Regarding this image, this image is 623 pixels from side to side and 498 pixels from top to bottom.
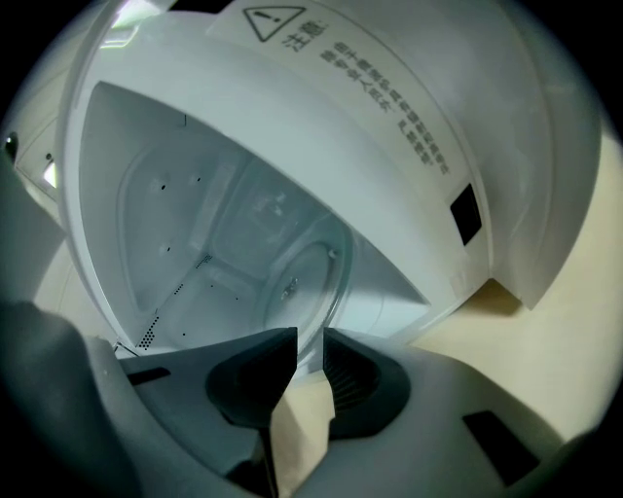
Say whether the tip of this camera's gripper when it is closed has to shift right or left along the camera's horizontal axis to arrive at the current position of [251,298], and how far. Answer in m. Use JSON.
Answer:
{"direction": "left", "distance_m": 0.130}

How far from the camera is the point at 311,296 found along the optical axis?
0.18 metres

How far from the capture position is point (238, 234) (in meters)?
0.30

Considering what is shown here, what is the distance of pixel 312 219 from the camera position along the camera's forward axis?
0.29 metres

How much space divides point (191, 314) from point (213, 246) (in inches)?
6.42

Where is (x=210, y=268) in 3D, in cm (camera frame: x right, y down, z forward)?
(-22.9, 3.3, 30.7)

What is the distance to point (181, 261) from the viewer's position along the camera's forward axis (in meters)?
0.22

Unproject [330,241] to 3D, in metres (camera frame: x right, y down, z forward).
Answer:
(0.030, -0.018, 0.205)

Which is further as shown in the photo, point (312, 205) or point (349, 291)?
point (312, 205)

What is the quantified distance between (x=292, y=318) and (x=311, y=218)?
0.19 metres

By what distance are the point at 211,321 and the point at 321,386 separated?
0.23m

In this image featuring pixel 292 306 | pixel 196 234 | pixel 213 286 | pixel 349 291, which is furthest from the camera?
pixel 213 286

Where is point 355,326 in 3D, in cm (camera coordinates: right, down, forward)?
(3.6, 5.5, 10.3)

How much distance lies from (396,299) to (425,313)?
2.2 centimetres

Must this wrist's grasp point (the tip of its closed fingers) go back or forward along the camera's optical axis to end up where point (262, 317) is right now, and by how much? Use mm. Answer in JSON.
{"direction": "forward", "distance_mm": 164}

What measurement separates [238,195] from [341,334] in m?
0.28

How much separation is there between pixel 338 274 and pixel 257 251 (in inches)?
9.17

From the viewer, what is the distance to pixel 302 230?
12.06 inches

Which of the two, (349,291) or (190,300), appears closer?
(349,291)

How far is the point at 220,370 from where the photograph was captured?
1.86 inches

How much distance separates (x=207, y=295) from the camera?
0.27 m

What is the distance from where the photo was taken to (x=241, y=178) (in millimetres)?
240

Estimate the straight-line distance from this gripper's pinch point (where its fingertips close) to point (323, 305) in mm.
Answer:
48

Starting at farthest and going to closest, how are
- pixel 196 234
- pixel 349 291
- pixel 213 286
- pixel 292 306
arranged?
pixel 213 286, pixel 196 234, pixel 292 306, pixel 349 291

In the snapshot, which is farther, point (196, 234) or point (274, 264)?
point (274, 264)

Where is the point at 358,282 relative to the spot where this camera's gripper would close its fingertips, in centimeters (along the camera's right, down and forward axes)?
(5.0, -2.9, 1.5)

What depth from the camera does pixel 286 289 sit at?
0.814ft
